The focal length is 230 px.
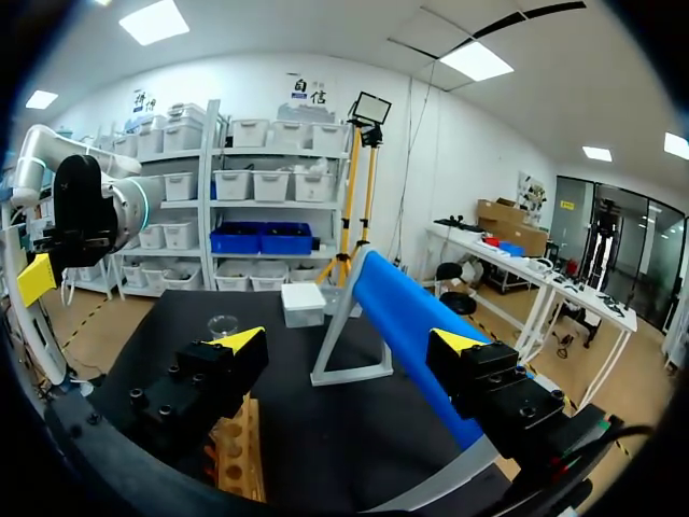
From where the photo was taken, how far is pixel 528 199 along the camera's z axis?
10.684 ft

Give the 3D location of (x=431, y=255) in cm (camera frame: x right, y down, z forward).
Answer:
(107.1, 5.4, 284.3)

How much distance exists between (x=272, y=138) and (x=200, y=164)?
652 millimetres

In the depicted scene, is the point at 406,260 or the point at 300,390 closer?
the point at 300,390

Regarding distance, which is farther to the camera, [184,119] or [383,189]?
[383,189]

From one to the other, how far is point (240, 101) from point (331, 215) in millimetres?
1594

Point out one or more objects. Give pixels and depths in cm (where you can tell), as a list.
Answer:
- clear beaker (223, 321)
- white box (304, 305): 54.0 cm

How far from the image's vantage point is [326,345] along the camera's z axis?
35.5 cm

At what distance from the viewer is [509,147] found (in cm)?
286.5

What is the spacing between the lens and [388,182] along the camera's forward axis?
8.012 feet

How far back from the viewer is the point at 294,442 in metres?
0.248

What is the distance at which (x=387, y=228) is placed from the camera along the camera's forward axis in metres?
2.598

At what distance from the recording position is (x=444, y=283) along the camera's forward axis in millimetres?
2197

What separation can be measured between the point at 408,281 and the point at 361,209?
2222 millimetres

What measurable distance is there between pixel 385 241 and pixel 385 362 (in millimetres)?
2289

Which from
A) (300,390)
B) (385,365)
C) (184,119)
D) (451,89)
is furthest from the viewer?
(451,89)

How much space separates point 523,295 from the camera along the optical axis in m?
2.534

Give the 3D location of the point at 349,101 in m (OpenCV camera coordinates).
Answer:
(0.001, -1.611, 2.067)
